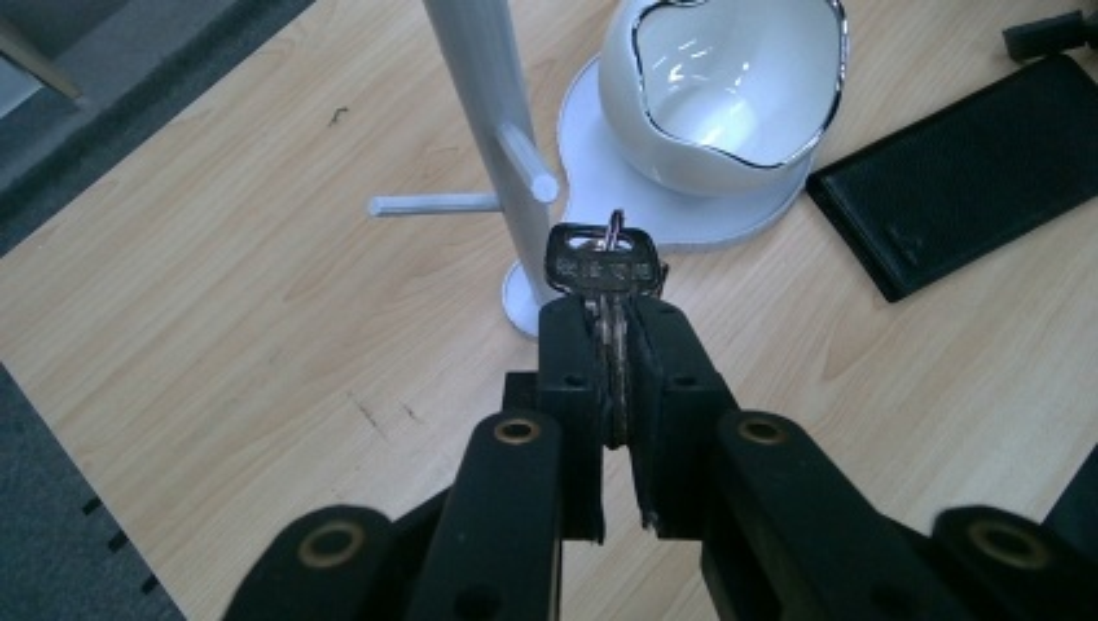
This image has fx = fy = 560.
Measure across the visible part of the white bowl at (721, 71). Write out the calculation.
Physical span ≈ 13.0 cm
Edge pixels: (602, 98), (837, 98)
Apparent span = 837 − 602 = 235 px
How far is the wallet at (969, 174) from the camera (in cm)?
35.1
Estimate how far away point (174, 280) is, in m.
0.379
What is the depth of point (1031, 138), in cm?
34.7
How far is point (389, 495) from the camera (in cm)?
32.7
